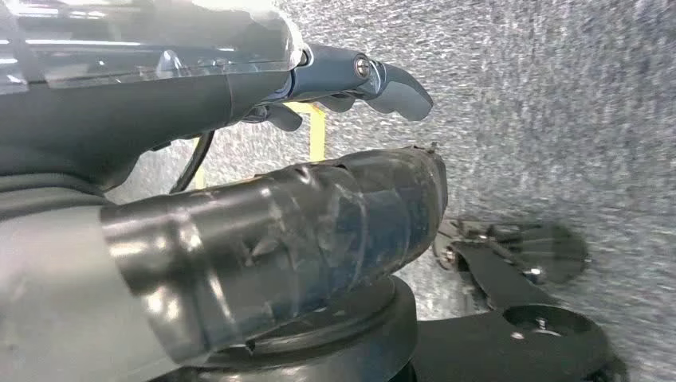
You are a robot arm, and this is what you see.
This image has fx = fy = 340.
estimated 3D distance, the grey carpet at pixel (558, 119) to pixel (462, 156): 6.4 centimeters.
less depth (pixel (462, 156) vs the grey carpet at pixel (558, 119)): The grey carpet at pixel (558, 119).
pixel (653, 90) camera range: 17.3 centimeters.
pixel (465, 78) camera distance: 23.8 centimeters.
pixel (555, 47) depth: 19.9 centimeters.
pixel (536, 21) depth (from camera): 20.3 centimeters.
